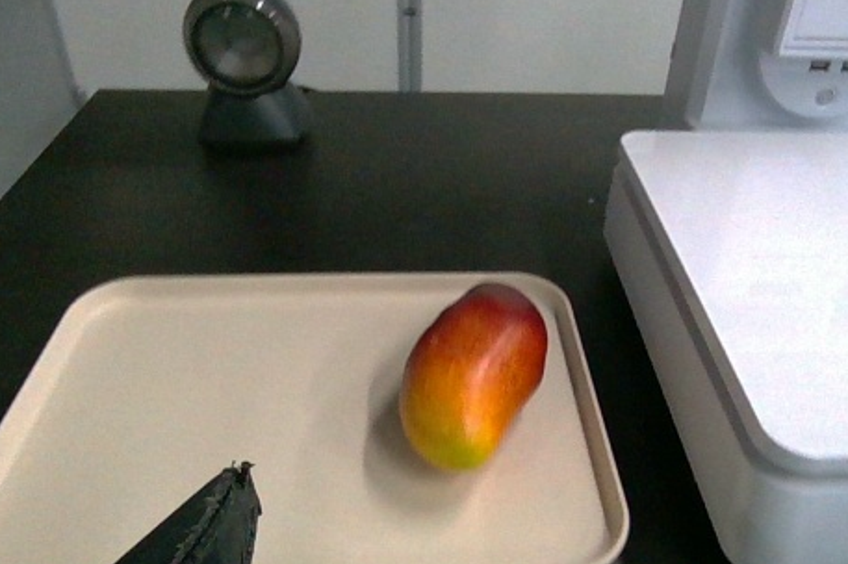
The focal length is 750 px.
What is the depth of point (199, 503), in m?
0.089
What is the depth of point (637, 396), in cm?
41.8
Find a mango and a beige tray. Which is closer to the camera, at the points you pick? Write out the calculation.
Mango: pixel (475, 364), depth ≈ 35.8 cm
Beige tray: pixel (166, 381), depth ≈ 41.8 cm
Comparison: 35.8 < 41.8
Closer to the camera: mango
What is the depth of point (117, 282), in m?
0.470
